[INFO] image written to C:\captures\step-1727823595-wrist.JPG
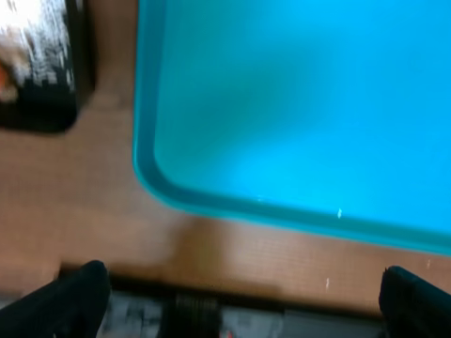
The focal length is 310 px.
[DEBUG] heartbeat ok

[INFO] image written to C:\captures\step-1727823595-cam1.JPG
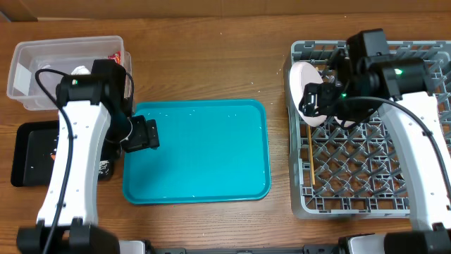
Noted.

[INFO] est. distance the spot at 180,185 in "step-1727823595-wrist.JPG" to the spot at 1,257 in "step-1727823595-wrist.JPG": 8.7 inches
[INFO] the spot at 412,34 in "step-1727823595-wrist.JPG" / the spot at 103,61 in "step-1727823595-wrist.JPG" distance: 8.8 inches
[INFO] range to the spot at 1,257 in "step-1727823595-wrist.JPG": 13.3 inches
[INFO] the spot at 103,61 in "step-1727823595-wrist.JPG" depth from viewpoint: 9.1 inches
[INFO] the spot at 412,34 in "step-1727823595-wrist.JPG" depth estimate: 8.1 inches
